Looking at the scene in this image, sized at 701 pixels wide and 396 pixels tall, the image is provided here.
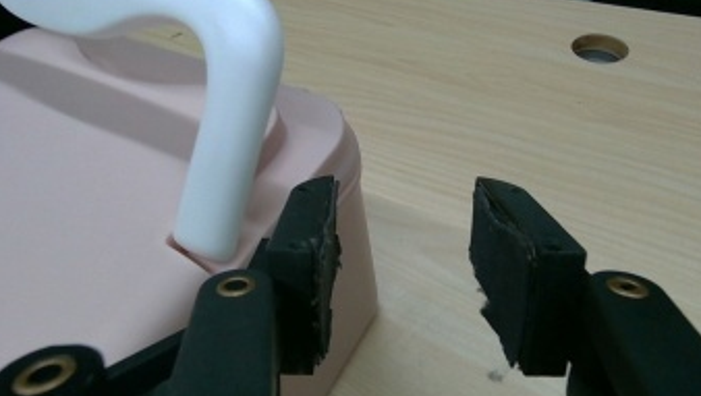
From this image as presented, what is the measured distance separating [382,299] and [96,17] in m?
0.205

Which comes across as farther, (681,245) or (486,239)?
(681,245)

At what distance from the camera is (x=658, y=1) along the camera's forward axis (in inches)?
42.26

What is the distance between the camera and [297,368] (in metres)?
0.079

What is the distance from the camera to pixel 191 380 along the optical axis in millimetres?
52

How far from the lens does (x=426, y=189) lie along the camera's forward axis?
1.077 feet

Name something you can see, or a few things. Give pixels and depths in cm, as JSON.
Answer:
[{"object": "handle", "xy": [229, 92], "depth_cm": 12.3}]

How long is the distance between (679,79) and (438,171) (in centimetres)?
22.7

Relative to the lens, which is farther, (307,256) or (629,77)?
(629,77)

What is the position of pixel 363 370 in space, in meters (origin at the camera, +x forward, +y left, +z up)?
(0.252, -0.008, -0.095)

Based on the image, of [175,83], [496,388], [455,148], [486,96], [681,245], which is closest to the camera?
[175,83]

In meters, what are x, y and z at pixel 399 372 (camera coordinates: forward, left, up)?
(0.249, -0.027, -0.095)

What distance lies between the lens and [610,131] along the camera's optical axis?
33.9cm

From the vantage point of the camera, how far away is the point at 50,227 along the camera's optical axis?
153 millimetres

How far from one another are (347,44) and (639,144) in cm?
28.6

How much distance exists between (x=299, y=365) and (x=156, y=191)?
4.03 inches

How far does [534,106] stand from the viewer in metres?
0.368

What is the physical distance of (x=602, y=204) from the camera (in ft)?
0.977
